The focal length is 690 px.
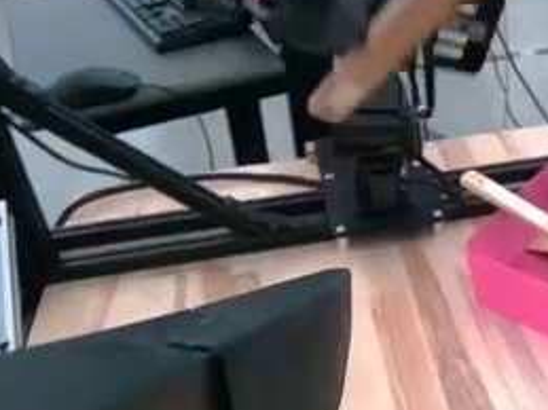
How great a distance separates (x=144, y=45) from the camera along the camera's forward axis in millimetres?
1138

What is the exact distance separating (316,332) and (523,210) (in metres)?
0.599

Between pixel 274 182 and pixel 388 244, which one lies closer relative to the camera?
pixel 388 244

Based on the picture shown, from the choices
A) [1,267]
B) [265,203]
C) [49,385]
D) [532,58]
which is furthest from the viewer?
[532,58]

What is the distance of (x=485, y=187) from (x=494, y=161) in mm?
203

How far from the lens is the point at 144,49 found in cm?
112.2

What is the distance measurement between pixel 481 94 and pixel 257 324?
2.943 meters

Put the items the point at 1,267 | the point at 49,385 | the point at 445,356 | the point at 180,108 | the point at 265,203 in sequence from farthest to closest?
1. the point at 180,108
2. the point at 265,203
3. the point at 1,267
4. the point at 445,356
5. the point at 49,385

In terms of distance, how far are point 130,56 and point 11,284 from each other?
1.634 feet

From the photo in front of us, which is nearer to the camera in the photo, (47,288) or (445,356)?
(445,356)

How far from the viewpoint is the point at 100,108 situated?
0.972 metres

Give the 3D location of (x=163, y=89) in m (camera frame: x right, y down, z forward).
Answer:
(-0.145, -0.160, 0.998)

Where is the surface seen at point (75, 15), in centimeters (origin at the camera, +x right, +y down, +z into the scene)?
(-33.7, -33.3, 129.2)

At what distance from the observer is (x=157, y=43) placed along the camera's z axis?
1.105 meters

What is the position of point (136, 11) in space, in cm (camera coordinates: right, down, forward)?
(-21.9, -32.2, 120.3)

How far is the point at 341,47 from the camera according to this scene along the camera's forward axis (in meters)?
0.359

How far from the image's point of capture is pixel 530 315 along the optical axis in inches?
23.49

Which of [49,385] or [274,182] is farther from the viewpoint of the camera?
[274,182]

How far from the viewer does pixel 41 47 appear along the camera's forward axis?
118.0cm

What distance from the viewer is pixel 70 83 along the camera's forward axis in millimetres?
959

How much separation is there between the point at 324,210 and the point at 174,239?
0.168 metres

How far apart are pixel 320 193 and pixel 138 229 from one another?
20.5 centimetres

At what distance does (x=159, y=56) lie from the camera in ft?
3.581
